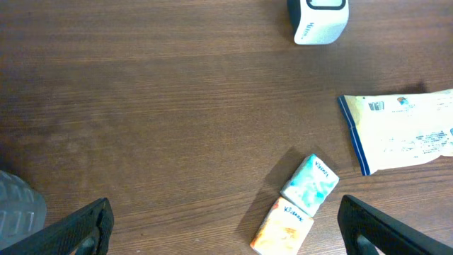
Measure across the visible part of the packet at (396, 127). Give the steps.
Actual size ≈ 12.5 cm
Opposite edges: (395, 94), (399, 167)
Size in the image = sqrt((399 - 395)^2 + (167 - 94)^2) = 73 px
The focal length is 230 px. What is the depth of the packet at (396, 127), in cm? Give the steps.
Depth = focal length * actual size / size in the image = 230 * 12.5 / 73 = 39.4 cm
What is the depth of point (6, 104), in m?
0.34
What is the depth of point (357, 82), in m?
0.43
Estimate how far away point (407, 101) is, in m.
0.39
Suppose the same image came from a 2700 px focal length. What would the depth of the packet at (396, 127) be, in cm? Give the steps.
Depth = focal length * actual size / size in the image = 2700 * 12.5 / 73 = 462.3 cm
